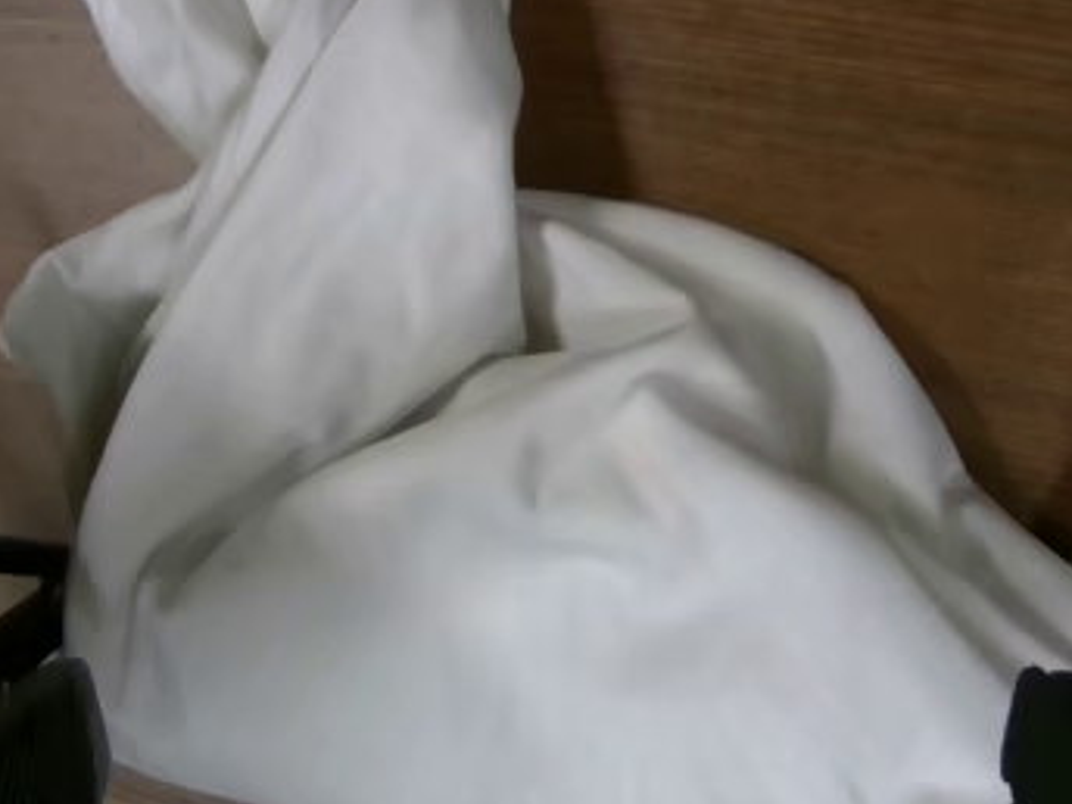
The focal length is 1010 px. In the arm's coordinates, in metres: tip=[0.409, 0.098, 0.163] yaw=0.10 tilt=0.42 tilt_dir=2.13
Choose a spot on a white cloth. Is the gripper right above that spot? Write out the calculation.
White cloth: pixel (562, 593)
Going straight down, the gripper lands at: (694, 470)
Gap right in the picture ≈ -0.031 m
Gap up in the picture ≈ -0.031 m
Picture right, in the arm's axes = (cos(yaw), sin(yaw)) = (cos(0.10), sin(0.10)) = (0.995, 0.100)
Picture up, in the arm's axes = (-sin(yaw), cos(yaw)) = (-0.100, 0.995)
Move = gap right × picture right + gap up × picture up = -0.031 × (0.995, 0.100) + (-0.031) × (-0.100, 0.995) = (-0.028, -0.034) m
Goal = tip + move = (0.409, 0.098) + (-0.028, -0.034) = (0.381, 0.064) m
Distance to move = √((-0.028)² + (-0.034)²) = 0.044 m
Lined up (within 0.02 m)? 0.044 ≥ 0.02, so no
